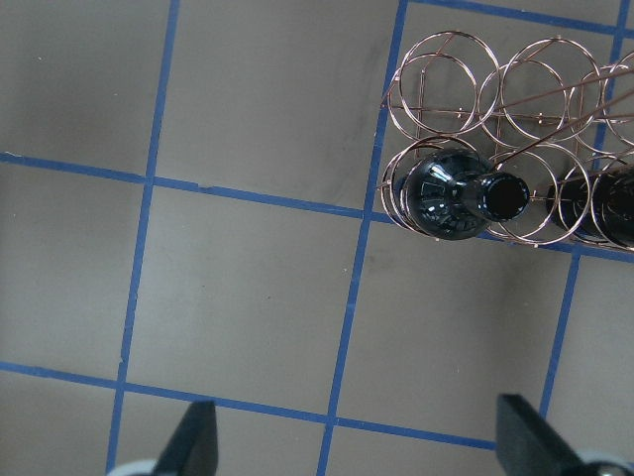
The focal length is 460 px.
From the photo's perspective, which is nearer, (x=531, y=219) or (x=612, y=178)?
(x=612, y=178)

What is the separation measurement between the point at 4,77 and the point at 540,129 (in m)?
0.59

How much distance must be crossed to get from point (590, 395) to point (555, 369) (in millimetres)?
52

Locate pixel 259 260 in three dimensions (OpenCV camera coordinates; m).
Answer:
(-0.071, 0.028, 0.513)

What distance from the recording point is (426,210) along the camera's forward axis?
0.34 metres

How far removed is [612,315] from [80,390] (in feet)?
2.01

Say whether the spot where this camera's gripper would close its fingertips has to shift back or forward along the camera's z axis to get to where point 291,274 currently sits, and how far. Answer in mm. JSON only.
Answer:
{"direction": "forward", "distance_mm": 354}

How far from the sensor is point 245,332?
0.52 metres

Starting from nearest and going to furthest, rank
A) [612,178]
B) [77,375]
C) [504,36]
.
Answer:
1. [612,178]
2. [504,36]
3. [77,375]

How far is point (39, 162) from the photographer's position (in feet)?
1.66

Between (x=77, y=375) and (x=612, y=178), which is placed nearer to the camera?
(x=612, y=178)

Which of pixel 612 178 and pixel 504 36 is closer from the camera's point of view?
pixel 612 178

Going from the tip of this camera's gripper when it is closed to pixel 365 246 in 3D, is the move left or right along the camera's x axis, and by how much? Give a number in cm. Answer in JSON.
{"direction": "right", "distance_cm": 3.6}

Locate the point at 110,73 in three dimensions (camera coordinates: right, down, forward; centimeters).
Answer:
(-23.2, -17.6, 49.9)

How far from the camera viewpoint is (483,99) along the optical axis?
0.50 metres

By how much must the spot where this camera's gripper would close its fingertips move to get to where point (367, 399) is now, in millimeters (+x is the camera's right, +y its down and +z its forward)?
(40, 128, 365)

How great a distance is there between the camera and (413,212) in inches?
13.91

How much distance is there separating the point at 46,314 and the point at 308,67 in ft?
1.33

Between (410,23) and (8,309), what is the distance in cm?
55.3

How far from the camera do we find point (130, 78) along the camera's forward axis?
0.50 metres

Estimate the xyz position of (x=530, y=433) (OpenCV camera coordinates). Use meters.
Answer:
(0.055, 0.053, 0.121)

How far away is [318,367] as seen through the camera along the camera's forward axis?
20.57 inches

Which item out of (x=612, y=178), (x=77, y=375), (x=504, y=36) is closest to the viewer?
(x=612, y=178)

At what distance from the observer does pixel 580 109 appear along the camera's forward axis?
498 millimetres

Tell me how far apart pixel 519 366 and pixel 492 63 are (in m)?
0.34

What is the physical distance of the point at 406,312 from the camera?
0.52 m

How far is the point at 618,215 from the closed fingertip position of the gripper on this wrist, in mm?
320
